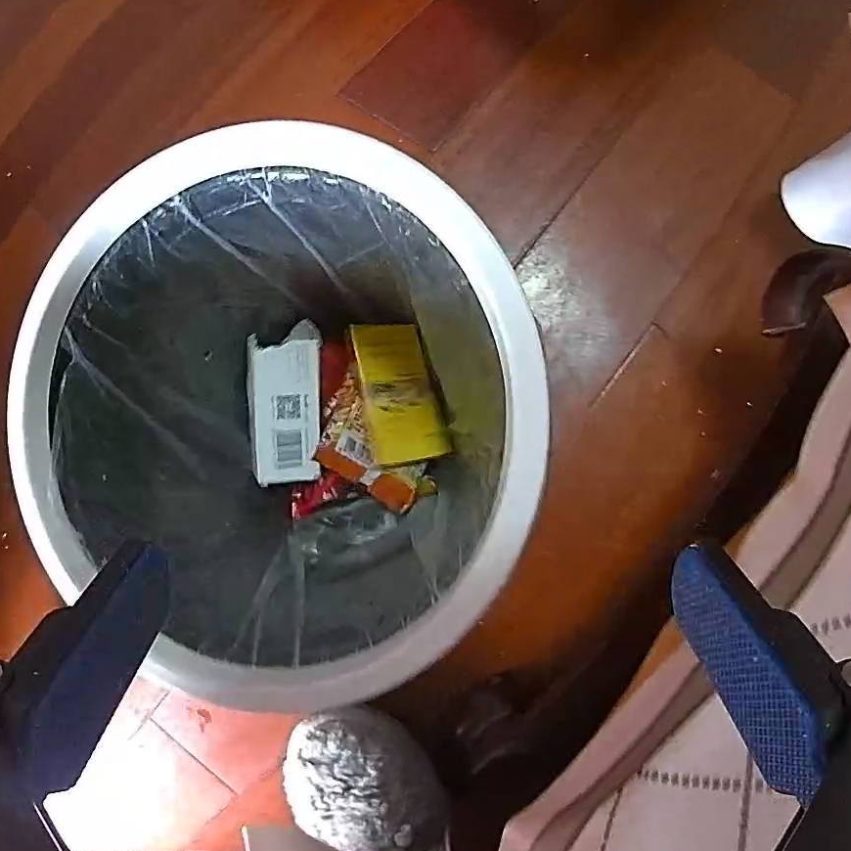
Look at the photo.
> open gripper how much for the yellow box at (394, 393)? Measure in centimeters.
around 5.0 cm
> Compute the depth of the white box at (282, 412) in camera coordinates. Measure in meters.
around 0.407 m
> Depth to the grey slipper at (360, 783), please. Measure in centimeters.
around 39.7 cm
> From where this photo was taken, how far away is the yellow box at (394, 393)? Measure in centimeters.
around 41.4 cm
